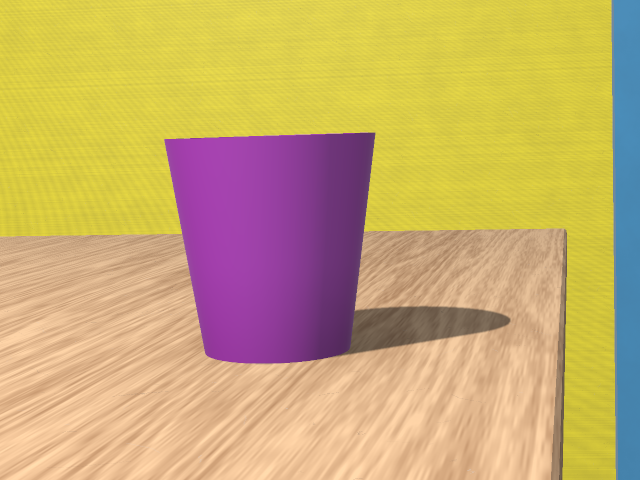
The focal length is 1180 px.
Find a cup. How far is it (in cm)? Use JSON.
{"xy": [273, 240], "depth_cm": 45.0}
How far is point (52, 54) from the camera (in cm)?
304.3
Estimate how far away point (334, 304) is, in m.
0.47
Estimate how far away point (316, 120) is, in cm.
299.4
